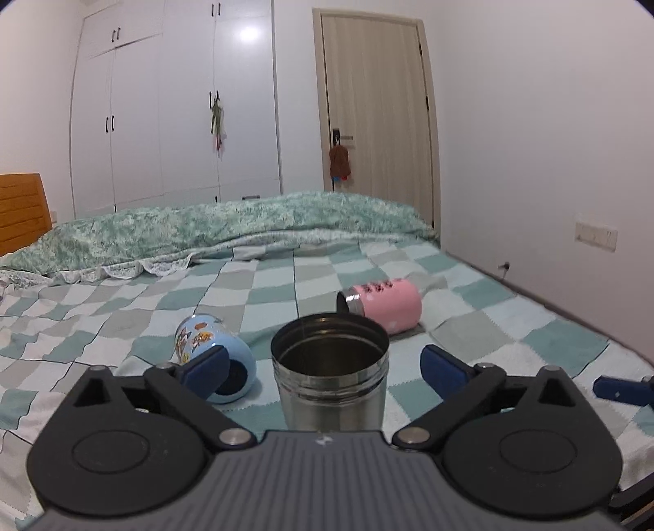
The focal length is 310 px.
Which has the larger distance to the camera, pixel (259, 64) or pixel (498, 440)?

Pixel (259, 64).

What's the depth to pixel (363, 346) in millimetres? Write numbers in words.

One hundred sixty-one millimetres.

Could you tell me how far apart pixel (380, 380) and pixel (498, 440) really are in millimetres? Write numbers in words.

One hundred one millimetres.

